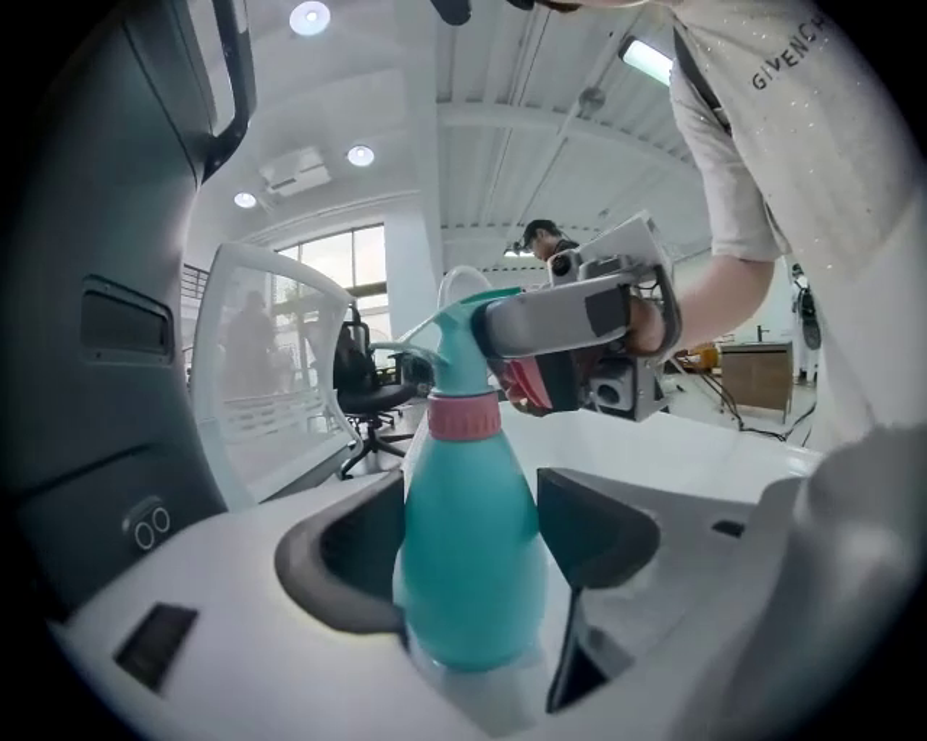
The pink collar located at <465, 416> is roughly 2.0 centimeters across.
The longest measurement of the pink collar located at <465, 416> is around 3.4 centimeters.
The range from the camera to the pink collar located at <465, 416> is 9.9 centimeters.
